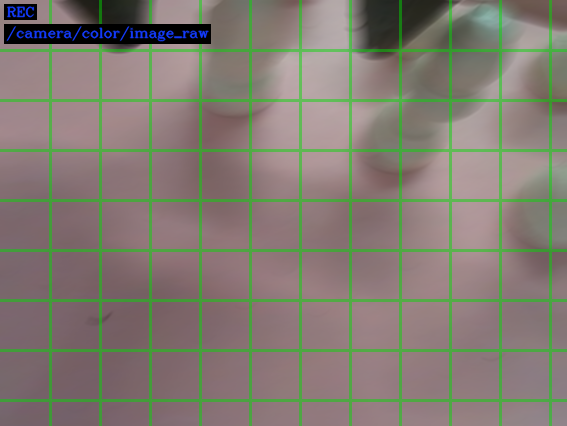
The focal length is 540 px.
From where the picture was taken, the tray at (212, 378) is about 4.0 inches away.
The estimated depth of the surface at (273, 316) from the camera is 4.2 inches.
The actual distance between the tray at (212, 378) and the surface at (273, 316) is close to 0.7 inches.
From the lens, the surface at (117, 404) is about 3.8 inches away.
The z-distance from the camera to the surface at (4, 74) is 4.5 inches.
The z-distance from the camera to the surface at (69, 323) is 3.9 inches.
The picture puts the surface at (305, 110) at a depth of 4.9 inches.
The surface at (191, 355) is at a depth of 4.0 inches.
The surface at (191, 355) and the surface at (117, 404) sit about 0.6 inches from each other.
